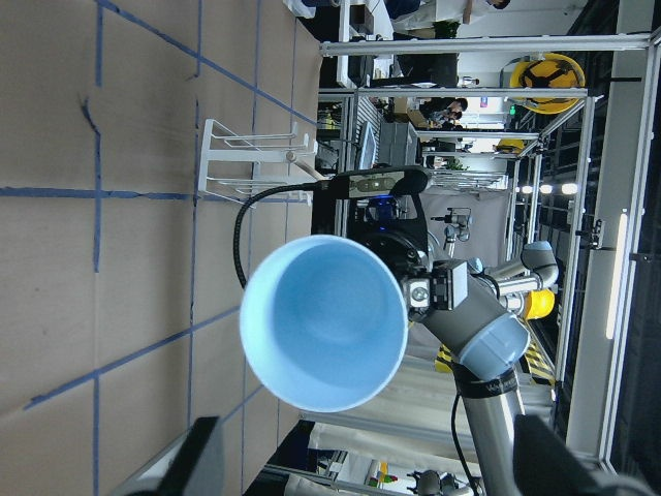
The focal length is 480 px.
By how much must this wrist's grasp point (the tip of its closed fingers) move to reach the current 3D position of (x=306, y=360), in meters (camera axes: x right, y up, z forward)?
(-0.027, 0.000, 0.089)

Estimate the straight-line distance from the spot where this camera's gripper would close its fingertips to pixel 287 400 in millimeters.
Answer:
67

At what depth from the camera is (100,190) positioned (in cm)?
61.9

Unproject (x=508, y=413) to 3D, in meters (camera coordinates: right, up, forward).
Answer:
(0.202, -0.194, 0.555)

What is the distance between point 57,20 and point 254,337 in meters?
0.505

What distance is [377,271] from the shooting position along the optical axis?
0.794 feet

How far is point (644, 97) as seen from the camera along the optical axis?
1204mm

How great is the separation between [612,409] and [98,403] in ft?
4.364

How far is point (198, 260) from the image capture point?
34.40 inches

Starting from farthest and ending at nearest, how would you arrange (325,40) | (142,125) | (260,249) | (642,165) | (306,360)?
1. (325,40)
2. (642,165)
3. (260,249)
4. (142,125)
5. (306,360)

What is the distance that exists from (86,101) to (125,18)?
5.52 inches

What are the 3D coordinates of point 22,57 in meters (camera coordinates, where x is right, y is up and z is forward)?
(-0.324, 0.197, 0.492)

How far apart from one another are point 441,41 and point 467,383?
1.075 m

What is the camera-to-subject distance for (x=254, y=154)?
826 millimetres

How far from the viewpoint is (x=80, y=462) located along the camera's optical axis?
2.043 feet

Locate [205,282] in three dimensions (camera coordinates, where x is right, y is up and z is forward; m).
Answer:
(-0.245, -0.066, 0.902)

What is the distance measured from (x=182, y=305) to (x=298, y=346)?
630 mm

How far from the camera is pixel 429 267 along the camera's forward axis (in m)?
0.391

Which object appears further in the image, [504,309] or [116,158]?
[116,158]

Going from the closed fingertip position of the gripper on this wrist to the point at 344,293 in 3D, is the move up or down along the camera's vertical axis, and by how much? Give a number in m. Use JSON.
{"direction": "up", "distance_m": 0.033}

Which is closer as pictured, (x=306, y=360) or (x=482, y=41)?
(x=306, y=360)

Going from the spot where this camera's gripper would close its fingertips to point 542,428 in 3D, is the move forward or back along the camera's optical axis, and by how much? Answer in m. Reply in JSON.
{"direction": "back", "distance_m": 0.028}

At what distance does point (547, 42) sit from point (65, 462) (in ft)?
4.441

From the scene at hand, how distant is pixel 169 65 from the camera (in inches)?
29.16

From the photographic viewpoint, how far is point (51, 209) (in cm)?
54.7

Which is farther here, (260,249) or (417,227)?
(260,249)

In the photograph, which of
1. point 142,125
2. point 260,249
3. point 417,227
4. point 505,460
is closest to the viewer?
point 417,227
